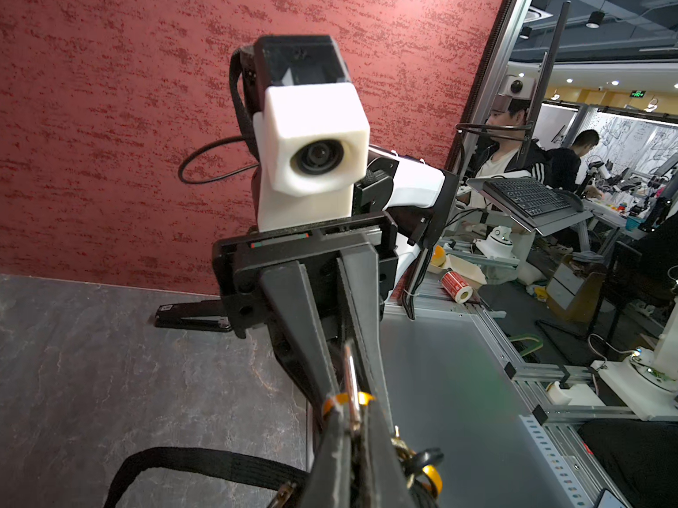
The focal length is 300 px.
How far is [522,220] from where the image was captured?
1.927 feet

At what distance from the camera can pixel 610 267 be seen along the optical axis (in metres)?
2.056

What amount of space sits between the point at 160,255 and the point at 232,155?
304mm

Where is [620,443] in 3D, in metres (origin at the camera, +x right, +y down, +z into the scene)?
(0.590, 0.372, 0.595)

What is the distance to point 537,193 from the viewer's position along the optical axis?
711 millimetres

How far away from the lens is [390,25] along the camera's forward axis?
56.1 centimetres

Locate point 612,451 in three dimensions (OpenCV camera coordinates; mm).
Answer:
(565, 381, 588)

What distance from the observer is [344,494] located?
2.45 inches

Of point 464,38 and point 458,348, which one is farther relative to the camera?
point 458,348

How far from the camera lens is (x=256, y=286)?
149 mm

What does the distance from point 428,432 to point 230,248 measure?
0.562 m

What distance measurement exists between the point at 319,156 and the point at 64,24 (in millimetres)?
709

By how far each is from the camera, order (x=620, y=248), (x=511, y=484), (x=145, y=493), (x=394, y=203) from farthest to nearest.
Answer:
(x=620, y=248) > (x=511, y=484) > (x=145, y=493) > (x=394, y=203)

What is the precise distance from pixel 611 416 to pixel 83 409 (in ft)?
3.458

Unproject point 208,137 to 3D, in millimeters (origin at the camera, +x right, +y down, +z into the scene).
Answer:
(-269, -227, 630)

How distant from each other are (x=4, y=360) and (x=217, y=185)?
1.446ft

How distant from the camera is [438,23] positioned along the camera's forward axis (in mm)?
566

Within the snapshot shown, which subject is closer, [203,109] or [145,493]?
[145,493]

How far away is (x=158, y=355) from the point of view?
1.915 feet

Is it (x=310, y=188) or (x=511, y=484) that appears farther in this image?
(x=511, y=484)

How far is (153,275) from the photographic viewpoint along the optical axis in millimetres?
773

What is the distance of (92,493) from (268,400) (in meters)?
0.243

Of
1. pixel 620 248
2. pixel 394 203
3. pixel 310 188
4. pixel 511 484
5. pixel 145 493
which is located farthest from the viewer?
pixel 620 248
